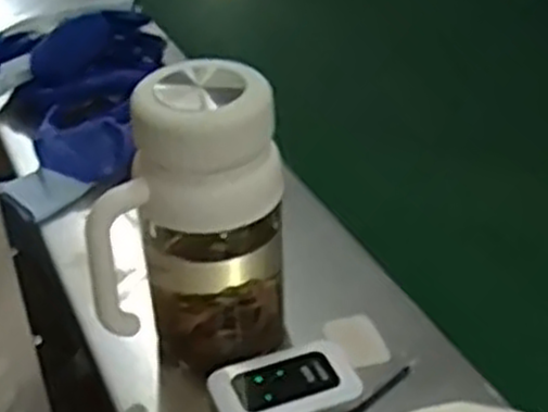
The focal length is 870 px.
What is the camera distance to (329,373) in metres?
0.594

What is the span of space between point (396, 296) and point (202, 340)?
0.189 m

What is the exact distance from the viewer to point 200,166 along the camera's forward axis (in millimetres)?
518

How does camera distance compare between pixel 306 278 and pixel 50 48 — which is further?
pixel 50 48

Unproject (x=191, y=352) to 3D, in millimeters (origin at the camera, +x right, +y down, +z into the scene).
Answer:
(-59, 104, 616)

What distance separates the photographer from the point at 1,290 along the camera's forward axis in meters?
0.588

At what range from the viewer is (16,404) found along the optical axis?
24.94 inches

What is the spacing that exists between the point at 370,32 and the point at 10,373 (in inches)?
42.67

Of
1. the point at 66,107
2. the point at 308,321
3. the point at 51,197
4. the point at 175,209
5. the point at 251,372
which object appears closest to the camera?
the point at 175,209

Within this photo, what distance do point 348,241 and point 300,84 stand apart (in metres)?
0.907

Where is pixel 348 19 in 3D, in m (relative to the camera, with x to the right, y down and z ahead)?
(0.130, -0.326, 1.542)

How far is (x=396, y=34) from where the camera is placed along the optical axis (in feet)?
5.057

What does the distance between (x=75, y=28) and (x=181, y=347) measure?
0.450 meters

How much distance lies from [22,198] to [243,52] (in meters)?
0.851

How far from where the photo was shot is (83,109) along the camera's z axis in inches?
36.15

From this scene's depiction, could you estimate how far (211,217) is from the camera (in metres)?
0.542

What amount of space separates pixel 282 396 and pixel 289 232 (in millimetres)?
163

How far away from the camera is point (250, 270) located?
0.620 meters

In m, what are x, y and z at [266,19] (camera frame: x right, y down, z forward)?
(-0.014, -0.332, 1.558)

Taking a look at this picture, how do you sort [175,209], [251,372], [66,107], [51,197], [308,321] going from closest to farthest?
[175,209]
[251,372]
[308,321]
[51,197]
[66,107]

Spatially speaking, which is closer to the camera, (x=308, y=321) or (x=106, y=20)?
(x=308, y=321)

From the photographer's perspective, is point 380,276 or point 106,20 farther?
point 106,20

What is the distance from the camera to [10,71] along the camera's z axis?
36.75 inches
